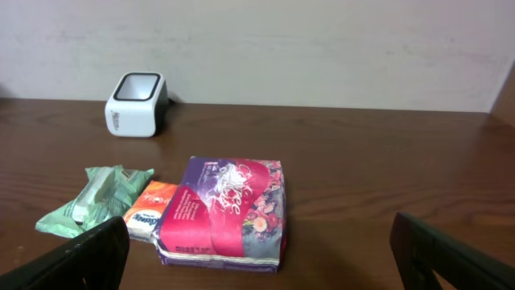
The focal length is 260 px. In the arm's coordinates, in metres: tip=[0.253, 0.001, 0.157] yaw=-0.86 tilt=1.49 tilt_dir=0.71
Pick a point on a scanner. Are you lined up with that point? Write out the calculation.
Scanner: pixel (135, 102)
Where the gripper would land if it went straight down: below the picture
Gap right in the picture ≈ -0.204 m
Gap up in the picture ≈ 0.354 m
Picture right, in the arm's axes = (cos(yaw), sin(yaw)) = (cos(-0.86), sin(-0.86)) = (0.652, -0.758)
Picture up, in the arm's axes = (-sin(yaw), cos(yaw)) = (0.758, 0.652)
Move = gap right × picture right + gap up × picture up = -0.204 × (0.652, -0.758) + 0.354 × (0.758, 0.652) = (0.135, 0.385) m
Goal = tip + move = (0.253, 0.001) + (0.135, 0.385) = (0.388, 0.386) m
Distance to move = √(0.135² + 0.385²) = 0.408 m
Lined up (within 0.02 m)? 0.408 ≥ 0.02, so no
